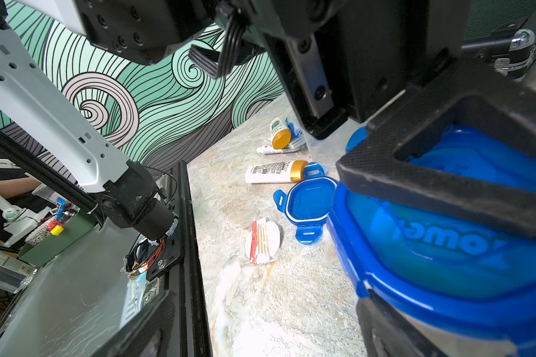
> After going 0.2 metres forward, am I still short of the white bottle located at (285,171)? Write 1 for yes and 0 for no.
1
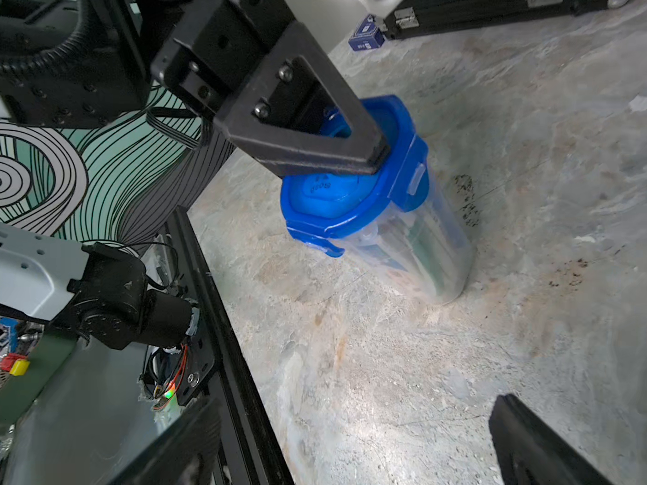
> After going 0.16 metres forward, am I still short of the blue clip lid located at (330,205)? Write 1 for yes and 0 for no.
0
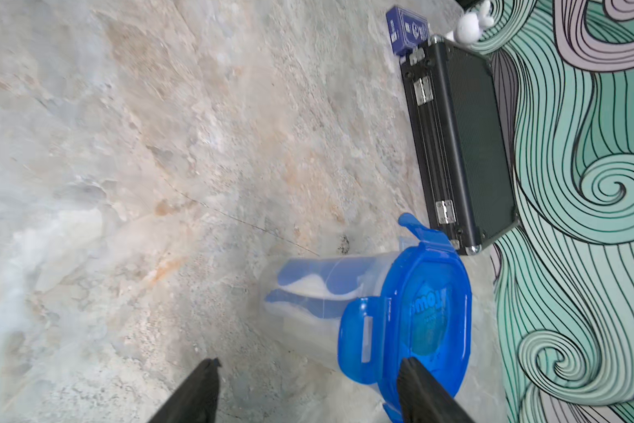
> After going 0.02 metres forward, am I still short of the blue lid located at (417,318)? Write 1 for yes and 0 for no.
1
